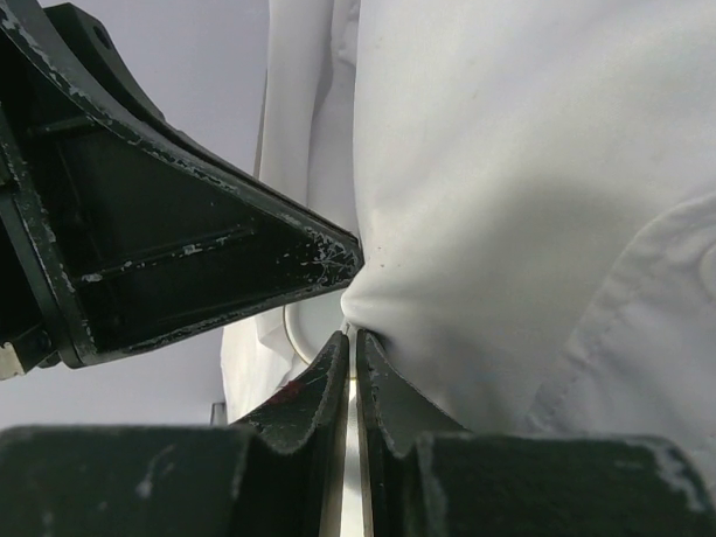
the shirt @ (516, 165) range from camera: 88 mm
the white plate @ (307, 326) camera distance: 203 mm
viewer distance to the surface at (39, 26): 114 mm
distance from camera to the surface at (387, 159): 141 mm
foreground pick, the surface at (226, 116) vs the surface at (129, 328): The surface at (129, 328)
